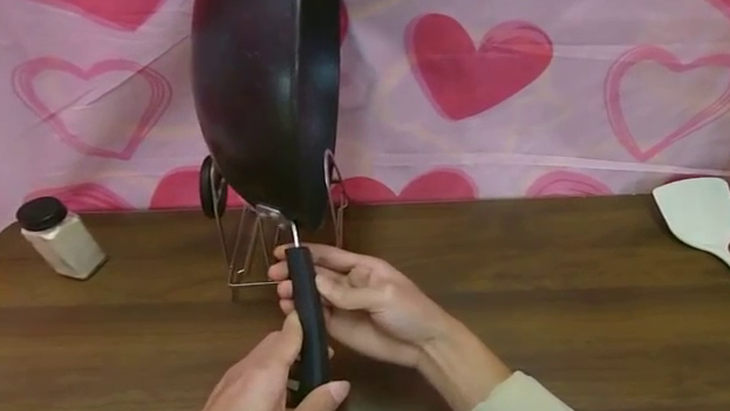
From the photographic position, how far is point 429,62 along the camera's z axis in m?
0.602

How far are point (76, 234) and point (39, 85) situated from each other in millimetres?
174

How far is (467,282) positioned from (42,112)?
1.639 ft

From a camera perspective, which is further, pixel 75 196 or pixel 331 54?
pixel 75 196

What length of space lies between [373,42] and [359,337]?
1.172 feet

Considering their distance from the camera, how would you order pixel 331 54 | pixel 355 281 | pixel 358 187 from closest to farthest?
pixel 355 281 < pixel 331 54 < pixel 358 187

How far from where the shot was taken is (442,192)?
688mm

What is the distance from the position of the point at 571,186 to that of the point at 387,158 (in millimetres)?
240

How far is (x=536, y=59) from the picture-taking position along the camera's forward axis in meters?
0.578

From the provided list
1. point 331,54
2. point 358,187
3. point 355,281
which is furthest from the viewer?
point 358,187

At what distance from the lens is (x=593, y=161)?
66.4cm

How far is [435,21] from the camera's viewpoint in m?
0.572

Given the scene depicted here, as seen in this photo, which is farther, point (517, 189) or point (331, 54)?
point (517, 189)

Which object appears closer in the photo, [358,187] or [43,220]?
[43,220]

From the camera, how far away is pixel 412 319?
0.397 metres

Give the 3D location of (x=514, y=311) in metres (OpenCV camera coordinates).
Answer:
(0.156, 0.123, 0.558)

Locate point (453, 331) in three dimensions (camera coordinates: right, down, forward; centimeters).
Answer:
(6.8, 10.6, 40.8)

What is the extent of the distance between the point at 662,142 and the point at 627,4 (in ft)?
0.655

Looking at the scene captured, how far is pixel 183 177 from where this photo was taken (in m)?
0.705

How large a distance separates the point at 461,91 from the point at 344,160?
17.2cm

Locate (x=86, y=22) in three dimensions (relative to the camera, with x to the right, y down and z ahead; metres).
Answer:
(-0.261, -0.192, 0.531)

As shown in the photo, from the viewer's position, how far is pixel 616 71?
567 mm

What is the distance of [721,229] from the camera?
23.49 inches
